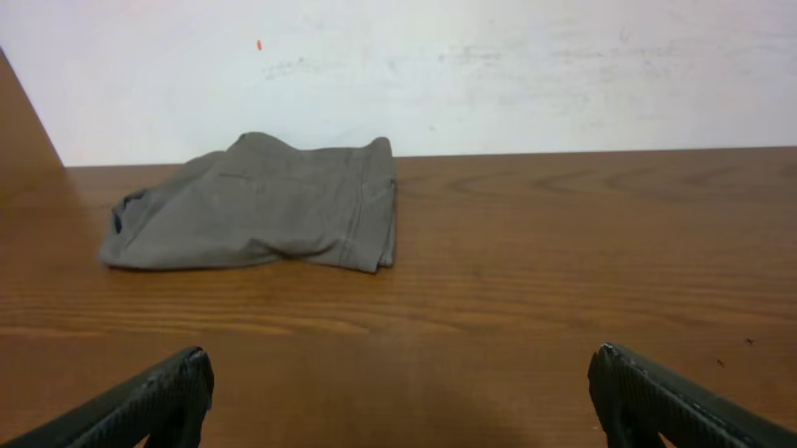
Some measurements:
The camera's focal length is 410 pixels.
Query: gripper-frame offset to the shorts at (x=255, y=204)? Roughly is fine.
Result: 158 mm to the left, 101 mm down, 333 mm forward
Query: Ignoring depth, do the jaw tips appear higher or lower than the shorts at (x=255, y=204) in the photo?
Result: lower
